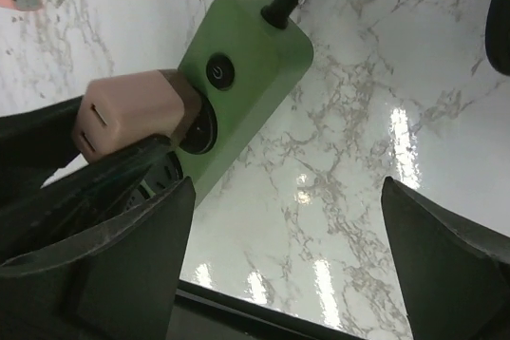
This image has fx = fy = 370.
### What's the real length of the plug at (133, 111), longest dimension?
about 2.1in

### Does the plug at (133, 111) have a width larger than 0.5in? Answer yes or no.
yes

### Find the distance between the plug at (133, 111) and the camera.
about 5.8in

